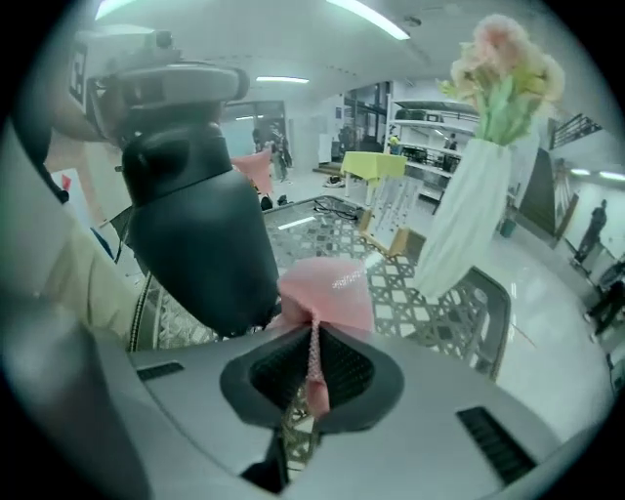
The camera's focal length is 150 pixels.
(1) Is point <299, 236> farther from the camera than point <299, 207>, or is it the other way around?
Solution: point <299, 207>
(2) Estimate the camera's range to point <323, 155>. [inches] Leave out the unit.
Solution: 186.1
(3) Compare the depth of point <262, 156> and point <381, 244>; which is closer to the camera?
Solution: point <381, 244>
